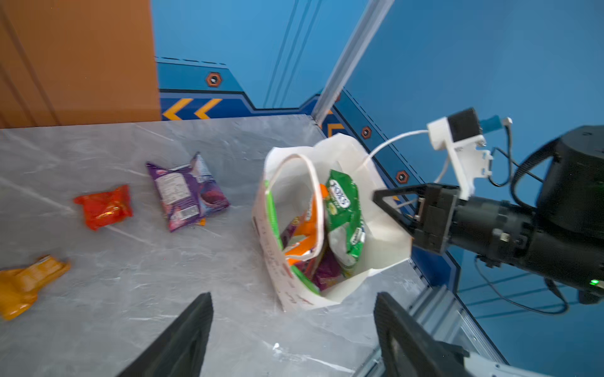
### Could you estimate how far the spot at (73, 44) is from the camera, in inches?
15.5 in

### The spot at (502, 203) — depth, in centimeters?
21.8 cm

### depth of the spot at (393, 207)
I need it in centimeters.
29.6 cm

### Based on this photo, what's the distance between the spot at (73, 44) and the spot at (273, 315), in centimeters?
61.6 cm

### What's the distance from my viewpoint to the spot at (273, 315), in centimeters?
42.5 cm

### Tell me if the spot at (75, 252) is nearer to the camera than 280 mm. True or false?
false

